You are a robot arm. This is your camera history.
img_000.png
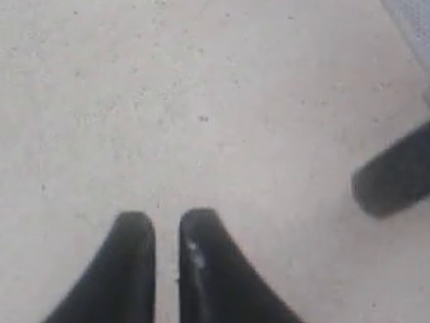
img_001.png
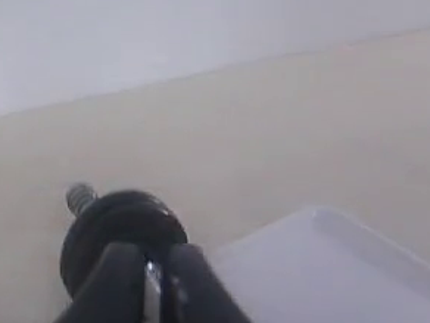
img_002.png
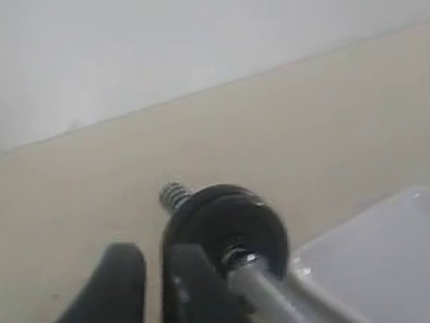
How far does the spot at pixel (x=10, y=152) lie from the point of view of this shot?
approximately 701 mm
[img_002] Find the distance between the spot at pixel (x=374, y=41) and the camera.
approximately 885 mm
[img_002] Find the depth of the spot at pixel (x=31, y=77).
approximately 660 mm
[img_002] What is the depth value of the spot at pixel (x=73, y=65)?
approximately 678 mm
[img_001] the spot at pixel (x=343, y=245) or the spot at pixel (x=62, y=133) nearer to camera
the spot at pixel (x=343, y=245)
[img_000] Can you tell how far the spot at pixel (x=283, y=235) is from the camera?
approximately 228 mm
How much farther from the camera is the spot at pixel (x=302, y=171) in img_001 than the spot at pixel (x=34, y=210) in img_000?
453 mm
